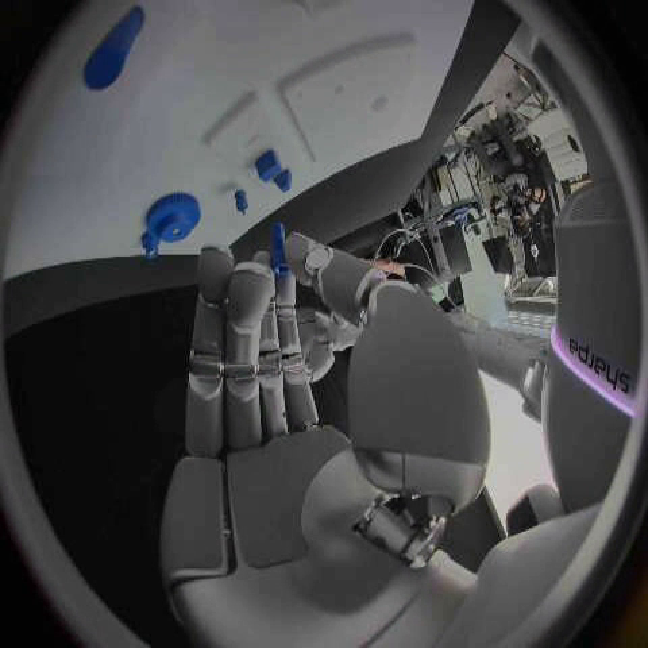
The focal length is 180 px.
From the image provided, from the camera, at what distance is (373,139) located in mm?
179

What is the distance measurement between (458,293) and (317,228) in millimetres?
3224

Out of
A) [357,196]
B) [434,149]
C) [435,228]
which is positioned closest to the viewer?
[434,149]

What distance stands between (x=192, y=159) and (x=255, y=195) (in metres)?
0.104

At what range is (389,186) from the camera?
35.0 centimetres

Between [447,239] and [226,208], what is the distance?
1407mm

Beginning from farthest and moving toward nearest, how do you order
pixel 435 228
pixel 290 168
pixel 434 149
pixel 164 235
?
pixel 435 228
pixel 434 149
pixel 290 168
pixel 164 235

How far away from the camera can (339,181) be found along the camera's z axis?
0.266 metres

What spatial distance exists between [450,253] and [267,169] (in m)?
1.376

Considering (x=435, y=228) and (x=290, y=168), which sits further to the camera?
(x=435, y=228)

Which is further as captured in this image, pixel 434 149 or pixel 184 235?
pixel 434 149

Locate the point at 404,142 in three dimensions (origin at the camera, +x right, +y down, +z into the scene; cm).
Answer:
(12.4, -21.2, 19.8)

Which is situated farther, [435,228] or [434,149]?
[435,228]

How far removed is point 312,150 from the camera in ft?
0.554

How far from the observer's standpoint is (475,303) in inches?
96.02

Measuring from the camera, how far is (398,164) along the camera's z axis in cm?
25.9

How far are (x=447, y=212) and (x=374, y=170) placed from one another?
44.14 inches

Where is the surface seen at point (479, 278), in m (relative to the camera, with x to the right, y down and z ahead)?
(2.681, -0.591, 2.291)

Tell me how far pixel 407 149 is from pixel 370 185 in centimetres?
10.6

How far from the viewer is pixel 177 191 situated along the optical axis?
4.96 inches

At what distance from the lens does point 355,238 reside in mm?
1355

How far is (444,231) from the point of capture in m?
1.073

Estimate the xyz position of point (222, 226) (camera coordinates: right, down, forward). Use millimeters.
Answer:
(-144, -115, 231)
